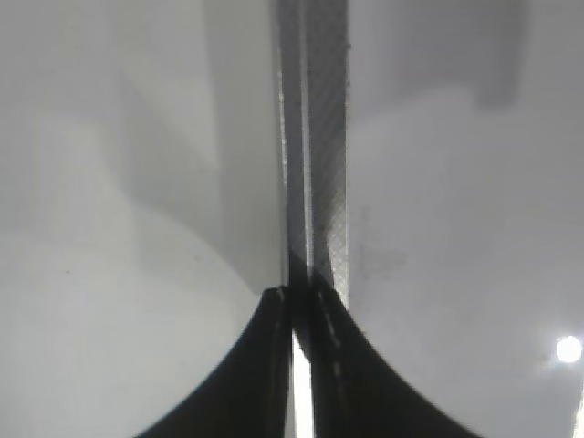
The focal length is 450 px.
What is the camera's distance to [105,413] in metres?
0.161

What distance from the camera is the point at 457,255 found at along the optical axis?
0.432 feet

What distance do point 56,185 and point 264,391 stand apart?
0.096 m

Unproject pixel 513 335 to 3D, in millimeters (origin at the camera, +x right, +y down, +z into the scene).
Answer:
(70, 42, 143)

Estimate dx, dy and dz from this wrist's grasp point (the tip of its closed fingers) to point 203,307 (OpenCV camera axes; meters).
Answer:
(-0.032, -0.001, 0.030)

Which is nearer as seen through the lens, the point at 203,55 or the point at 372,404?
the point at 372,404

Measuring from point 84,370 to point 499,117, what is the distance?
0.508 feet

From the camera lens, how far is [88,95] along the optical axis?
0.415 feet

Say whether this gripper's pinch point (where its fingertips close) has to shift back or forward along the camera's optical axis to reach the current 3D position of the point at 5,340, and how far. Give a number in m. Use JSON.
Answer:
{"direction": "forward", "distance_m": 0.031}

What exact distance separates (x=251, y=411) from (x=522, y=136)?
106 millimetres

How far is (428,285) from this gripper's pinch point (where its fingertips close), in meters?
0.042

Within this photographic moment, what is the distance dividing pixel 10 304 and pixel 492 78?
0.163 meters

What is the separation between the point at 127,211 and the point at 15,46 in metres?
0.053

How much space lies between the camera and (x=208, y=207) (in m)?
0.139

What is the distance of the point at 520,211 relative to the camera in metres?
0.130

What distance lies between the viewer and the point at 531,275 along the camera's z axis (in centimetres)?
13.7

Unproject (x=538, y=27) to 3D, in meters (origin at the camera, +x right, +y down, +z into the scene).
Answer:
(0.069, -0.049, 0.127)

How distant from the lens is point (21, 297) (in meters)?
0.145

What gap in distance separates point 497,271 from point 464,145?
0.130 ft

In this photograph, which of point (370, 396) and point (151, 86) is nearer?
point (370, 396)

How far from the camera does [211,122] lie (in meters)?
0.131

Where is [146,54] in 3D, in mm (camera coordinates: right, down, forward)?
(-40, -41, 124)

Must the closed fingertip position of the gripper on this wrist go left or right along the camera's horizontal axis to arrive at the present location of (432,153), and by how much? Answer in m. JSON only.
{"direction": "right", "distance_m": 0.037}

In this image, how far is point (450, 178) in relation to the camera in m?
0.127

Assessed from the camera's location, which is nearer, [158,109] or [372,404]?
[372,404]
